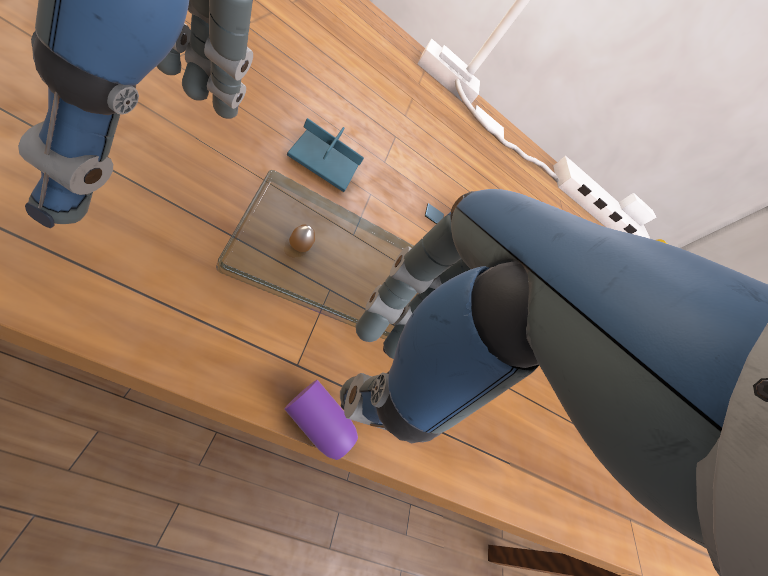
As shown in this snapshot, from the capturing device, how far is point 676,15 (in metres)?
1.605

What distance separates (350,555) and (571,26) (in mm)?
2519

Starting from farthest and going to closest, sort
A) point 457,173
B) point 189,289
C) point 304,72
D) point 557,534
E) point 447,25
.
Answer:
point 447,25, point 457,173, point 304,72, point 557,534, point 189,289

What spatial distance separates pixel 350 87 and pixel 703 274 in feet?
2.787

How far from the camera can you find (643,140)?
6.659 ft

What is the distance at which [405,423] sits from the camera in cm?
15.0

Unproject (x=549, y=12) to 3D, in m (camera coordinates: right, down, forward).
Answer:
(0.849, -1.413, 1.694)

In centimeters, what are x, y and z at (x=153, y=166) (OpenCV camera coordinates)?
(-28.8, -15.2, 41.4)

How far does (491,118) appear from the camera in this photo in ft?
3.840

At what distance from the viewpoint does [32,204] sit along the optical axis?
0.199 metres

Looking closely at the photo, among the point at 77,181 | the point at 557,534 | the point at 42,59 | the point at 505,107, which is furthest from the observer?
the point at 505,107

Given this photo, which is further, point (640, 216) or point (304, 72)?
point (640, 216)

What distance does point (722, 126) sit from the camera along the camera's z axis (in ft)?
6.206

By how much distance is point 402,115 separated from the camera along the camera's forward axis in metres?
0.842

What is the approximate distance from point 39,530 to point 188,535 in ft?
0.967

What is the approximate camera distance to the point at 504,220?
135 millimetres

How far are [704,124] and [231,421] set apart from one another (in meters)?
2.759

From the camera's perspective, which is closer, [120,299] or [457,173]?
[120,299]

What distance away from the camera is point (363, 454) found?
37.9cm

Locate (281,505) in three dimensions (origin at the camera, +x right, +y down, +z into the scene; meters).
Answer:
(-0.298, 0.632, 0.960)

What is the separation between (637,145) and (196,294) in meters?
2.616

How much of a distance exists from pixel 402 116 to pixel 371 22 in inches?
17.82

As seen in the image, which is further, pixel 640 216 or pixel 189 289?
pixel 640 216
